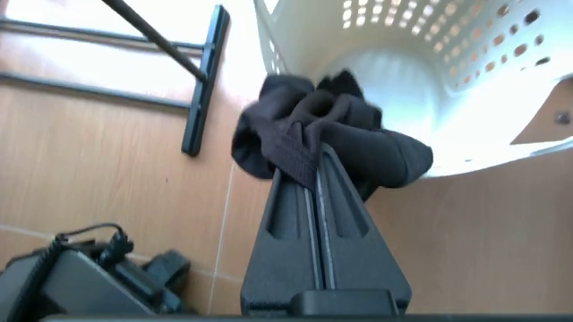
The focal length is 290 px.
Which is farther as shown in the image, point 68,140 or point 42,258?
point 68,140

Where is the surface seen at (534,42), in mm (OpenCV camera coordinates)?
(373, -181, 429)

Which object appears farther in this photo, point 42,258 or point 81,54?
point 81,54

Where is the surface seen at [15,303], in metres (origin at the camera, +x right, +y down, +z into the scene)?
(-0.435, 0.226, 0.460)

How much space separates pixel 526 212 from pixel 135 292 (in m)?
0.809

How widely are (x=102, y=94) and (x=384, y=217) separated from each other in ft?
2.605

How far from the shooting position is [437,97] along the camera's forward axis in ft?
2.106

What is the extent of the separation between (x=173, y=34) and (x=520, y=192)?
3.017ft

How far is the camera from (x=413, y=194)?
66.1 cm

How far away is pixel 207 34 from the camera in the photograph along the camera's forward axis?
0.725 metres

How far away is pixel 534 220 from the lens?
2.062 feet

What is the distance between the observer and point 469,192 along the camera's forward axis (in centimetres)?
64.8

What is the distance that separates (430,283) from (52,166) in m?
1.011

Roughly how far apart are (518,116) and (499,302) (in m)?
0.455

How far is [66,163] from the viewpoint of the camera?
2.562 feet

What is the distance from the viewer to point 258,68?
0.726m

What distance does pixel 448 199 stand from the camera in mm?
652

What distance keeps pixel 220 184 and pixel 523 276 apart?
710mm

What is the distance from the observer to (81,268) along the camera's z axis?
0.488 meters

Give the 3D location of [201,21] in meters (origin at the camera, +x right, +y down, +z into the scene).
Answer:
(-0.219, -0.370, 0.749)

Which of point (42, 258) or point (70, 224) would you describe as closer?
point (42, 258)
